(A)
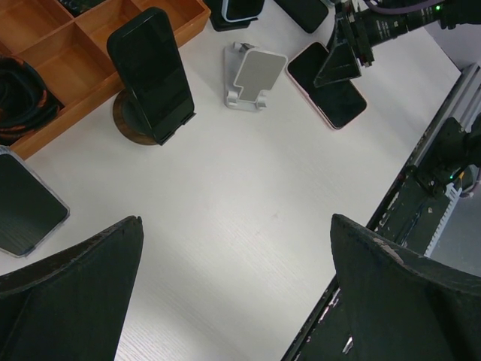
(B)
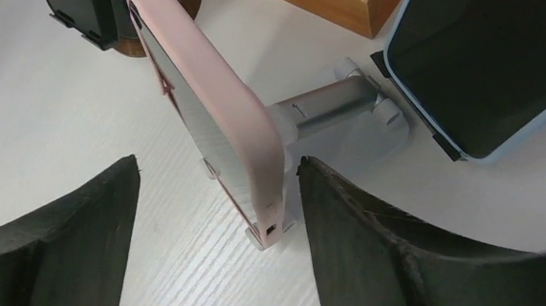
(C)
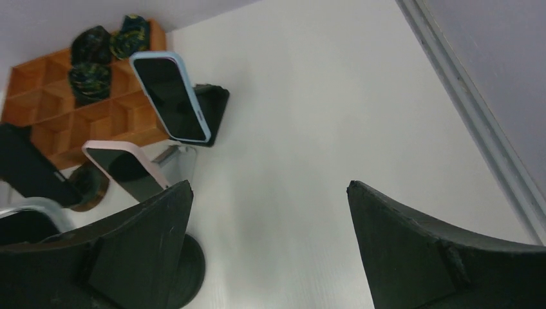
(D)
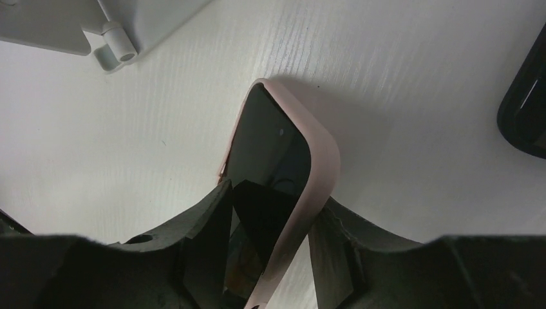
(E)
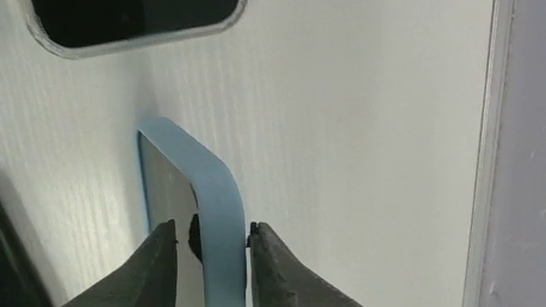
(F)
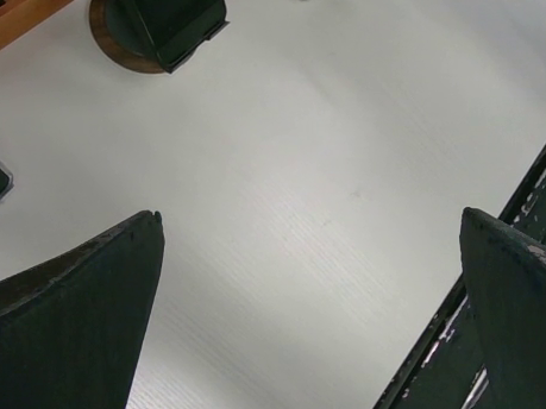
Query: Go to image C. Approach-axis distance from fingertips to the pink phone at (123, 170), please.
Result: About 13.2 cm.
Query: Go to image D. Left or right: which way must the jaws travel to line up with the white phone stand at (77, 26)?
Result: Left, as far as I can tell.
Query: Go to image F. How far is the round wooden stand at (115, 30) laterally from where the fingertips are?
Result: 16.1 cm to the left or so.
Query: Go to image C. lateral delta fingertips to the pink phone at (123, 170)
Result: Just about 19.2 cm to the left.
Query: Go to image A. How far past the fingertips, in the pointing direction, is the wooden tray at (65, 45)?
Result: Approx. 34.0 cm.
